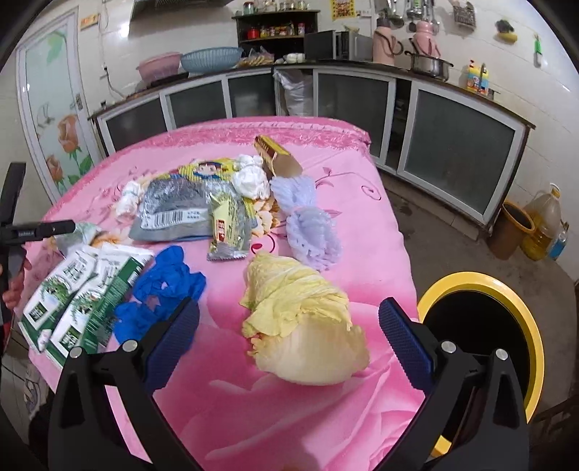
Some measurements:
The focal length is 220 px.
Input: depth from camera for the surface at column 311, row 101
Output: 147.3 cm
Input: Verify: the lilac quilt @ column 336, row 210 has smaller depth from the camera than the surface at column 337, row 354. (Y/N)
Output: I don't see any lilac quilt in this image.
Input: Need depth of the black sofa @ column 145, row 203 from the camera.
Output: This image doesn't seem to have a black sofa in it.
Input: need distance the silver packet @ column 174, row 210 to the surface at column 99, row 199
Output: 28.2 cm
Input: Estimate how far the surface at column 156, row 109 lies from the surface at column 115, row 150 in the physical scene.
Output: 39.0 cm
